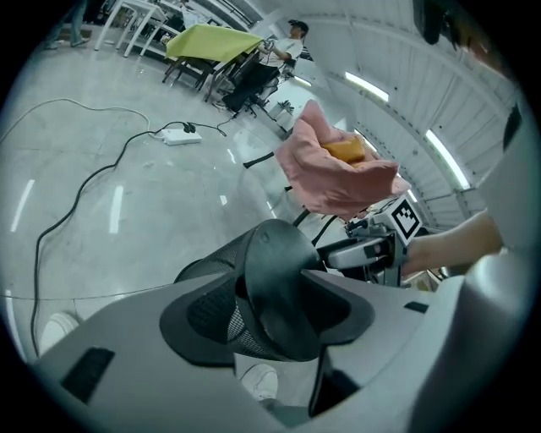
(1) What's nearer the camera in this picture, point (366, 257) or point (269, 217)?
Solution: Point (366, 257) sits closer.
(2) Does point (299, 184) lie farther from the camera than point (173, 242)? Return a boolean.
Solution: true
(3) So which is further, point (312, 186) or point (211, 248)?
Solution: Probably point (312, 186).
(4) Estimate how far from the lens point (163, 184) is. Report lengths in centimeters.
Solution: 34.0 cm, roughly.
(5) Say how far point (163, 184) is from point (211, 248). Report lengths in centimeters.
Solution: I get 26.2 cm.
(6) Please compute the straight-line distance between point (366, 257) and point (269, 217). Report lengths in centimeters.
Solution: It comes to 57.5 cm.
